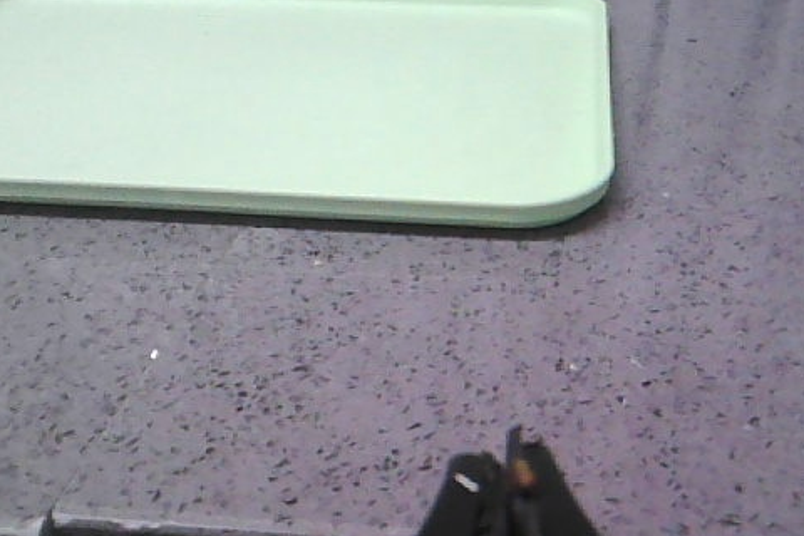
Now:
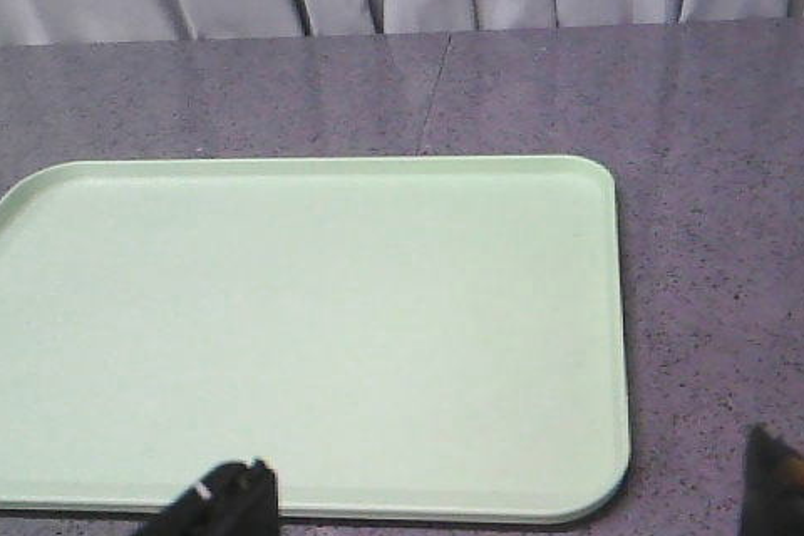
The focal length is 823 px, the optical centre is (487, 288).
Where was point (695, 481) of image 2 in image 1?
[684, 210]
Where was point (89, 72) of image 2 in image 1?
out of view
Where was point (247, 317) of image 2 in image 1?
[199, 81]
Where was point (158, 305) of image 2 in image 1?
[104, 71]
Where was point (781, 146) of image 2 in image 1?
[780, 6]
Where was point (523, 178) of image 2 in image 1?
[510, 11]
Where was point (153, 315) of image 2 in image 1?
[97, 77]
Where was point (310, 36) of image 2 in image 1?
out of view
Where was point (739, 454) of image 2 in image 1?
[733, 194]
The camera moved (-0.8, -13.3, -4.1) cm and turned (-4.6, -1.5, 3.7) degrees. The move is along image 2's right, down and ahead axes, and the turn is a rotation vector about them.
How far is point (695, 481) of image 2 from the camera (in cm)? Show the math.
Match in image 1: (684, 210)
Lens distortion: small
With the camera's turn undone = (684, 210) rotated by (4.6, 1.5, -3.7) degrees = (702, 128)
Disparity in y = 128 − 481 = -353 px
Pixels from centre = 128 − 288 = -160 px
Depth = (focal length × move down − pixels from centre × move ahead) / disparity = (823 × (-13.3) − (-160) × (-4.1)) / (-353) = (-10945.9 − 656) / (-353) = -11601.9 / (-353) = 32.9 cm
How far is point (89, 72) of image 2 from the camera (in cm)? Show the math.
Match in image 1: out of view, so can't triangulate
Estimated depth ≈ 70.0 cm
